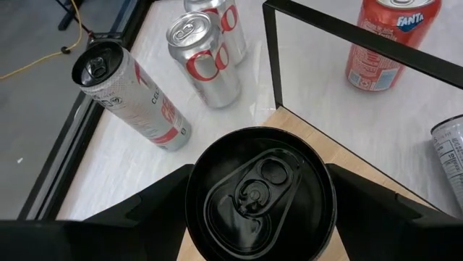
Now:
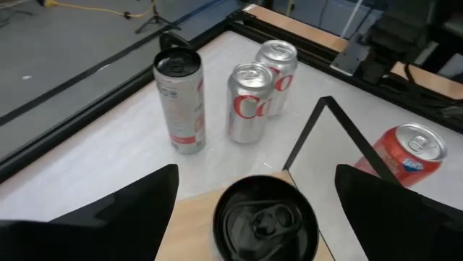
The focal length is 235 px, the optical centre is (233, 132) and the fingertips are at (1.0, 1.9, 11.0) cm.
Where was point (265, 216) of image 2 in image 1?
[250, 186]
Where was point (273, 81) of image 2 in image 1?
[215, 23]
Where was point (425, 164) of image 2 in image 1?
[423, 11]
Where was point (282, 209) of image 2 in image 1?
[269, 162]
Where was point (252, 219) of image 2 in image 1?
[236, 199]
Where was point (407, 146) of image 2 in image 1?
[393, 3]
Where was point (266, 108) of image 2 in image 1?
[225, 56]
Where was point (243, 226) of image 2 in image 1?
[232, 216]
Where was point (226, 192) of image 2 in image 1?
[191, 180]
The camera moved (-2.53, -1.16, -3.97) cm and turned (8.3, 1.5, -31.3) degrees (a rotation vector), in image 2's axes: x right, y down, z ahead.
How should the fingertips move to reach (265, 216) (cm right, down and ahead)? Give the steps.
Match in image 1: (250, 186)
Lens distortion: small
Without the rotation = (250, 186) rotated by (-8.3, -1.5, 31.3) degrees = (203, 221)
Parallax in x = 203 − 265 = -62 px
Pixels from centre = 203 − 233 = -30 px
Depth = (focal length × move right − pixels from centre × move ahead) / parallax = (235 × (-2.53) − (-30) × (-3.97)) / (-62) = (-594.55 − 119.1) / (-62) = -713.65 / (-62) = 11.5 cm
Right of the camera = (x − centre x) × depth / focal length = (265 − 233) × 11.5 / 235 = 1.6 cm
Down from the camera = (y − centre y) × depth / focal length = (216 − 132) × 11.5 / 235 = 4.1 cm
From the fingertips = (right, down, depth) − fingertips = (1.6, 4.1, 11.5) − (1.0, 1.9, 11.0) = (0.6, 2.2, 0.5) cm
If I closed now, would that point be between the fingertips? no
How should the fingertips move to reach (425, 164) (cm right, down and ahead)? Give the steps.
Match in image 1: (423, 11)
Lens distortion: small
Without the rotation = (423, 11) rotated by (-8.3, -1.5, 31.3) degrees = (432, 158)
Parallax in x = 432 − 425 = 7 px, too small to triangulate
Estimated depth ≈ 25.1 cm
Right of the camera ≈ 20.7 cm
Down from the camera ≈ 3.5 cm
From the fingertips = (right, down, depth) − fingertips = (20.7, 3.5, 25.1) − (1.0, 1.9, 11.0) = (19.7, 1.6, 14.1) cm
If I closed now, would that point be between the fingertips? no
